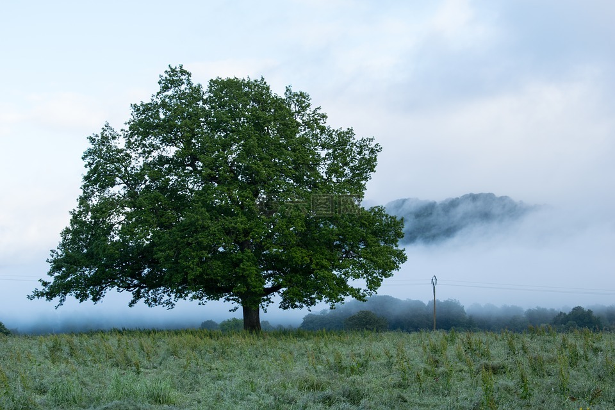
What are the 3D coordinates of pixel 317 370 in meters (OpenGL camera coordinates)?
(0.27, -4.56, -14.23)

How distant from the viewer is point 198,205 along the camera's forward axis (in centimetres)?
2523

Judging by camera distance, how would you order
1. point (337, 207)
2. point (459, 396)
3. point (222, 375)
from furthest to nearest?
point (337, 207) > point (222, 375) > point (459, 396)

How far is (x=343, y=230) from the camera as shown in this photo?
26.0 m

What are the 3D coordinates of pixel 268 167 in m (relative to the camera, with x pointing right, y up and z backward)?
(-2.03, 1.96, -27.03)

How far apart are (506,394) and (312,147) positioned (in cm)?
2019

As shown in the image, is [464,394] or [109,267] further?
[109,267]

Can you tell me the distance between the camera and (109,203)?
89.6 ft

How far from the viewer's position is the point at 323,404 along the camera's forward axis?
11.2 meters

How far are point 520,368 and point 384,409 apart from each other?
13.8 ft

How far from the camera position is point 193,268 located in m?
24.8

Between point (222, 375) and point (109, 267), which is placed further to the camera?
point (109, 267)

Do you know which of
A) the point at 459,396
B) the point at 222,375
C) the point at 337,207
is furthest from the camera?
the point at 337,207

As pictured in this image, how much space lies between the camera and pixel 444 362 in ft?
45.7

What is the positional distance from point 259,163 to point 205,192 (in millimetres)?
3114

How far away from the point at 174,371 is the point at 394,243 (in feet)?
54.2

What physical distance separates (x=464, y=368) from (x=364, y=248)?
13.3 metres

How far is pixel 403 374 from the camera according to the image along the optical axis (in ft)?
42.9

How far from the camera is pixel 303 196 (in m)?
26.4

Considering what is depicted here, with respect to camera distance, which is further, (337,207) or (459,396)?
(337,207)

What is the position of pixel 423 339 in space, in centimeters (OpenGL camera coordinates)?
(458, -529, -2038)

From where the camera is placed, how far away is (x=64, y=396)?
38.4 ft

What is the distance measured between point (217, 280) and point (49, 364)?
11604 millimetres
